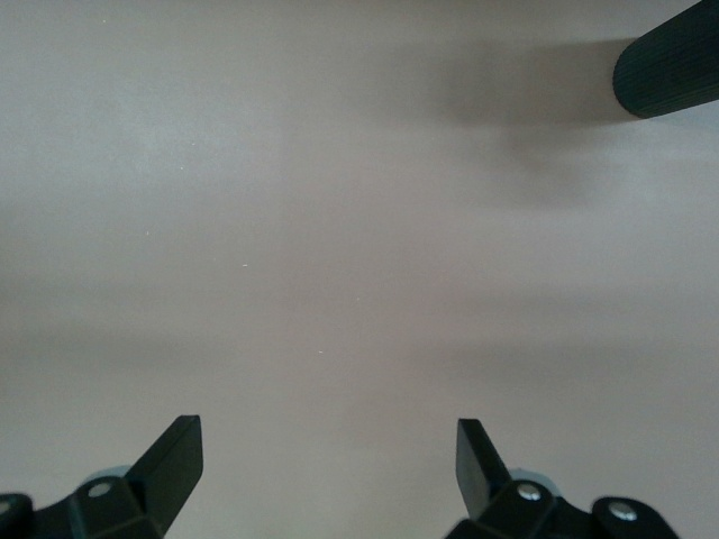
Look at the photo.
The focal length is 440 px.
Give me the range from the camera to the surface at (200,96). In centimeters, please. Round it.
Its depth is about 53 cm.
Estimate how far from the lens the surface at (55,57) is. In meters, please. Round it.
Close to 0.52 m.
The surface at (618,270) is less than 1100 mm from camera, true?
Yes.
